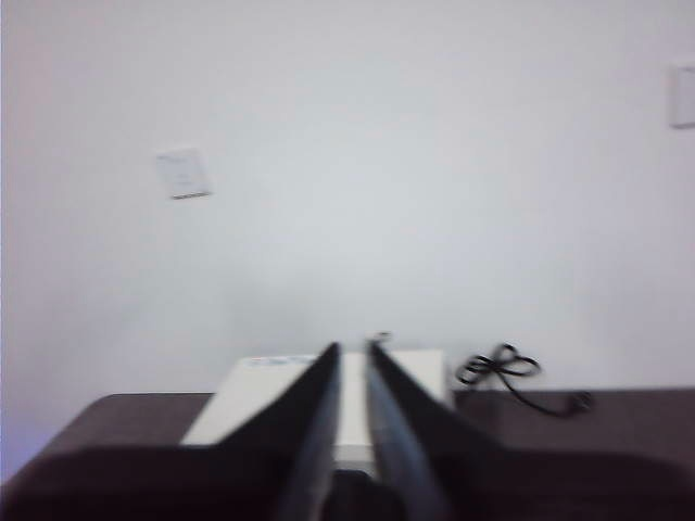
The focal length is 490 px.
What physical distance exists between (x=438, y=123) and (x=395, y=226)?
0.637 feet

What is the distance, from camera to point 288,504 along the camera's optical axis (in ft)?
0.212

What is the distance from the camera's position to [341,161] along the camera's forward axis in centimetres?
86.1

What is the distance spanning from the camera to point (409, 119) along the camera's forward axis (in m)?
0.812

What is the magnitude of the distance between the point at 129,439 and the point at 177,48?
0.780 meters

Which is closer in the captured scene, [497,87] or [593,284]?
[497,87]

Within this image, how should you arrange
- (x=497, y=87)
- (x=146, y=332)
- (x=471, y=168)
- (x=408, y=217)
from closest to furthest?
1. (x=497, y=87)
2. (x=471, y=168)
3. (x=408, y=217)
4. (x=146, y=332)

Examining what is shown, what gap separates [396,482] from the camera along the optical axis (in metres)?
0.086

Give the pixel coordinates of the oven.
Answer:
[262, 397]

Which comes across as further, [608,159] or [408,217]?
[408,217]

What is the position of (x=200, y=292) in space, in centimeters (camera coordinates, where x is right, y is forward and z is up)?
(-32.9, 103.2, -7.1)

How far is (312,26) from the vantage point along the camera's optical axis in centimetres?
78.6

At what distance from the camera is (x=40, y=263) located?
3.559 feet

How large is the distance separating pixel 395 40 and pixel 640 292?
58.7 cm

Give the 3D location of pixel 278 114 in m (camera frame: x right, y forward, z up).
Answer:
(-0.135, 0.851, 0.251)

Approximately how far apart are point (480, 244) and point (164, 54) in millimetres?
641

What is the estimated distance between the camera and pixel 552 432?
846mm

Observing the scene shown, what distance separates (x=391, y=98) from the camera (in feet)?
2.640
